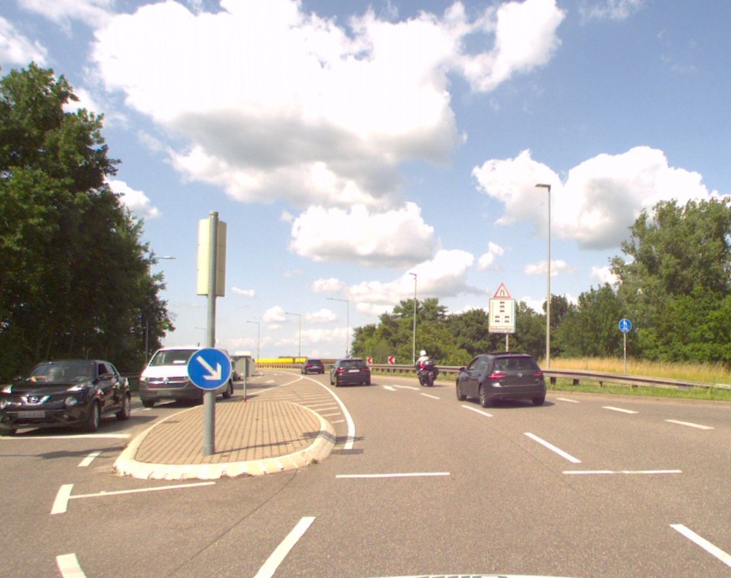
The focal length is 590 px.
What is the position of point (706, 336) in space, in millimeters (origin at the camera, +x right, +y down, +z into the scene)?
(35352, 4656, 56628)

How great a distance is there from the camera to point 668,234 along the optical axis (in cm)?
7370

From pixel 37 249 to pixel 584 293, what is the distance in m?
56.5

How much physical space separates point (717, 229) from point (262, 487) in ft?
266

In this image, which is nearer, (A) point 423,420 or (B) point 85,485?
(B) point 85,485

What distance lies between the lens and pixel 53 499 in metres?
6.83

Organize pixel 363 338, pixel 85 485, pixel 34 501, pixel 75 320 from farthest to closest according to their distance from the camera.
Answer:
pixel 363 338 > pixel 75 320 > pixel 85 485 > pixel 34 501

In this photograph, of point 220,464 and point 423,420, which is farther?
point 423,420

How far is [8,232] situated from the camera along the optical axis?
24254mm

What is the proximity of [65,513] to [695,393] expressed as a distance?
14742 mm

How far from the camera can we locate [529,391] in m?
14.6

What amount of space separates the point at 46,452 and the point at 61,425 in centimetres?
247

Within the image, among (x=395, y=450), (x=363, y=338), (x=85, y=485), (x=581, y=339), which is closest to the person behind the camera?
(x=85, y=485)

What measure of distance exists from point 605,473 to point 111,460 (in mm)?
7364

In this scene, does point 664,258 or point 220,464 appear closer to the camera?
point 220,464

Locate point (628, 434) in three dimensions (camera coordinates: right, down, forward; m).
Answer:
(4.69, 2.53, 9.78)

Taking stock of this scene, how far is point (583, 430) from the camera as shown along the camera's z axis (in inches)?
412

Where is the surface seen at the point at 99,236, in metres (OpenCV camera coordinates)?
(-11.43, -2.13, 28.76)

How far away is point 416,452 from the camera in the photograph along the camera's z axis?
29.7 feet

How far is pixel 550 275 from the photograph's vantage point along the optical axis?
2420cm

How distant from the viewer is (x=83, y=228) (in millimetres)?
28016

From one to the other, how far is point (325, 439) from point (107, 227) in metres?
26.1

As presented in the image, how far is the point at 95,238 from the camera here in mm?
28927
